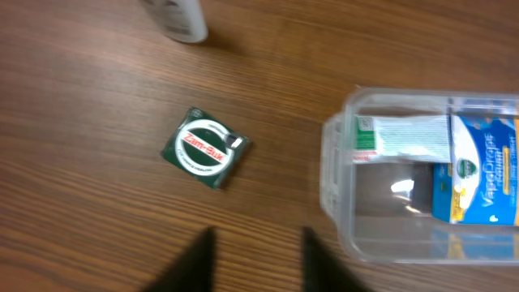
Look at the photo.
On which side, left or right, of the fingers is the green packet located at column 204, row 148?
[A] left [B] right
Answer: [A] left
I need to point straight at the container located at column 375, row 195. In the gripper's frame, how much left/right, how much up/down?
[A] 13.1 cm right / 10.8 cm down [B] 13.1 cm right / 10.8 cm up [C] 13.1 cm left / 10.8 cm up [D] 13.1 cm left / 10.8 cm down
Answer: [A] 13.1 cm right / 10.8 cm down
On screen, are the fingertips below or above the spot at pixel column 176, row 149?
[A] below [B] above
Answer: [A] below
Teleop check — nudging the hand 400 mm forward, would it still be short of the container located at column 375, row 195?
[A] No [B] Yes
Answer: [A] No
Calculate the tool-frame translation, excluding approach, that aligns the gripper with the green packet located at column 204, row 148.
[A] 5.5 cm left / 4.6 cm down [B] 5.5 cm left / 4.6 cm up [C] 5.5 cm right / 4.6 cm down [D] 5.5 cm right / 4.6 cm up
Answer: [A] 5.5 cm left / 4.6 cm down
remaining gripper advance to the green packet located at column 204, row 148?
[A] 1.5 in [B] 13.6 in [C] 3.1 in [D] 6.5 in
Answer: [D] 6.5 in
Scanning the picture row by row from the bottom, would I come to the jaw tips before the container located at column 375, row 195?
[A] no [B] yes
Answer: [B] yes
